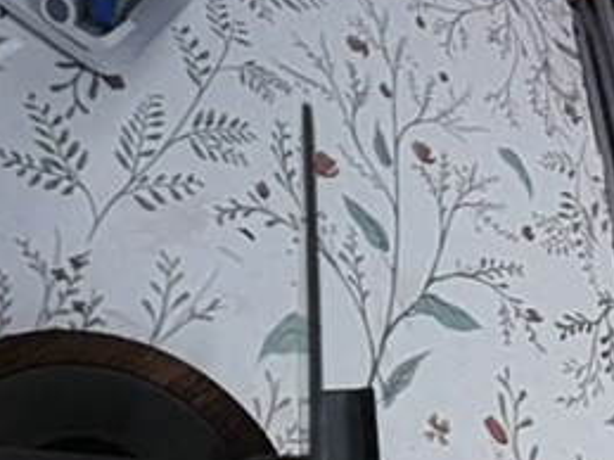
> Give the range difference of point (x=570, y=352) relative to point (x=304, y=290).
Approximately 2.2 inches.
> Give the range difference of point (x=280, y=119) relative to point (x=160, y=188).
Approximately 1.9 inches.
> Give the range difference of point (x=539, y=316) relative to point (x=416, y=394).
Approximately 2.2 inches.
> Tell me the distance between the camera and point (x=352, y=231).
Approximately 10.7 inches.
